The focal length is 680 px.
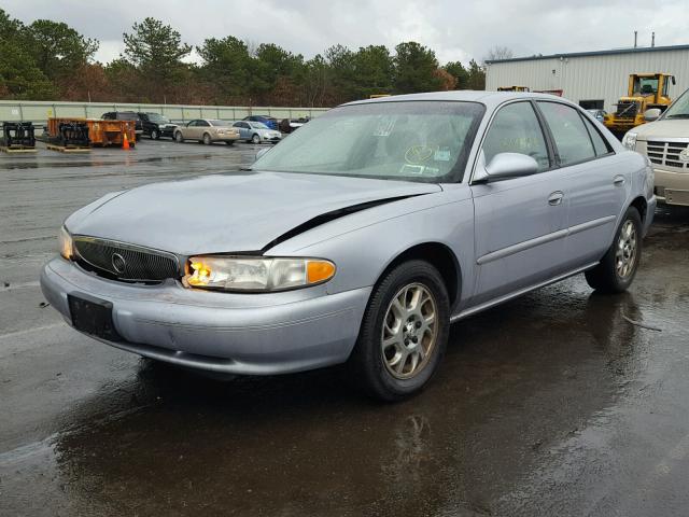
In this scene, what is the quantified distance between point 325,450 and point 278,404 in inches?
21.8

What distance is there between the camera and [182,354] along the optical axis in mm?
3059

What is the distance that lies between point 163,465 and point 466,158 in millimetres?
2319

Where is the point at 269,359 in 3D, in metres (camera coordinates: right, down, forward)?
(-0.33, 0.44, 2.97)

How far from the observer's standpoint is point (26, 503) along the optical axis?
266 centimetres

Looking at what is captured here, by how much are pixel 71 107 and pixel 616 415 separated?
1993 inches

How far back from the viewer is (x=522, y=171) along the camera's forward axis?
3900mm

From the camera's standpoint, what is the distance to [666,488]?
9.14 feet

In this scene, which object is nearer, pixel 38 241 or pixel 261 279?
pixel 261 279

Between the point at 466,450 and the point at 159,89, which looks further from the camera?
the point at 159,89

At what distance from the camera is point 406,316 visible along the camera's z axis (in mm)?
3479

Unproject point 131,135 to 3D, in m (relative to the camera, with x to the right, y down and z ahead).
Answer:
(-10.02, -5.81, 32.12)

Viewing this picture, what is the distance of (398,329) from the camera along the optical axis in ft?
11.3

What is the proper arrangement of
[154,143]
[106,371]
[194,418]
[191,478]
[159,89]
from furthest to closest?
1. [159,89]
2. [154,143]
3. [106,371]
4. [194,418]
5. [191,478]

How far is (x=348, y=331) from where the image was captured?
313 cm

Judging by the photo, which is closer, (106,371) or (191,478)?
(191,478)

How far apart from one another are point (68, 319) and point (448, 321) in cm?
198

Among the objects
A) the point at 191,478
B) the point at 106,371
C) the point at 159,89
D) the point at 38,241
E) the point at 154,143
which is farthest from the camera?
the point at 159,89

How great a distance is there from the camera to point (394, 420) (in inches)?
132

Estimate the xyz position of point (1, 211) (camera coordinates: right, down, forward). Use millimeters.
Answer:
(-5271, -720, 10477)

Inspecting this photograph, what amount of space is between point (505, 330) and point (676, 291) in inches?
80.5

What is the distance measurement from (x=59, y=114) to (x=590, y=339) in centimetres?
4978

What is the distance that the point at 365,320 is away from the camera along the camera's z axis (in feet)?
10.6
